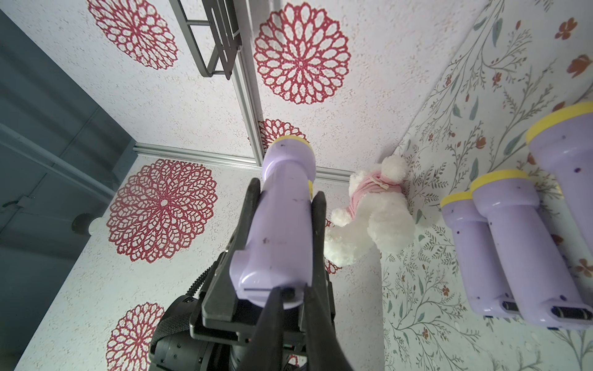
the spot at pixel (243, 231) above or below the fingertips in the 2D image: Above.
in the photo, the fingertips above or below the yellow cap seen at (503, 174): Below.
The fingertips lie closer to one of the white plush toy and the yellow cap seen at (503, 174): the yellow cap.
